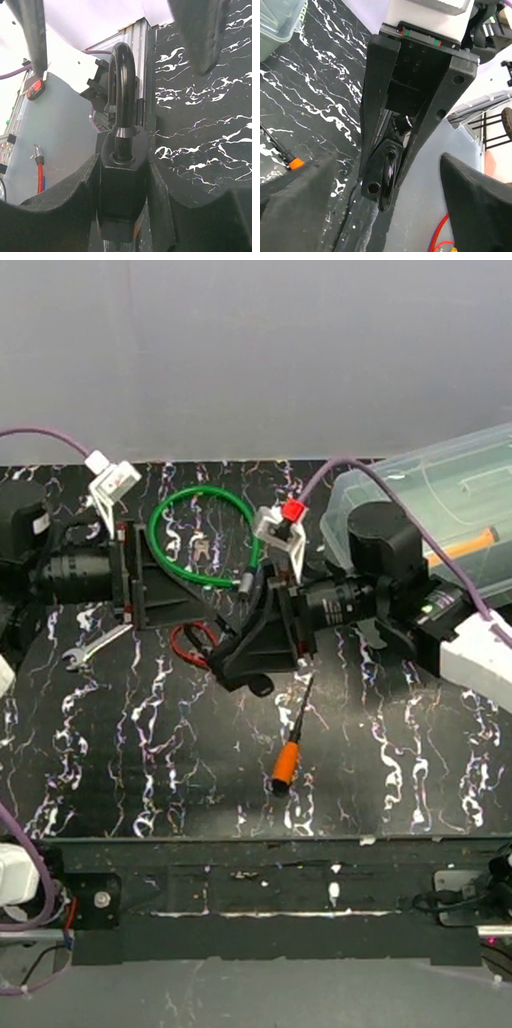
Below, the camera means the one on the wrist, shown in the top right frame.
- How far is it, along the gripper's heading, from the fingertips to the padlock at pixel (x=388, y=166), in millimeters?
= 11
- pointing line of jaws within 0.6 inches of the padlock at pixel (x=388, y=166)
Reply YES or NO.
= NO
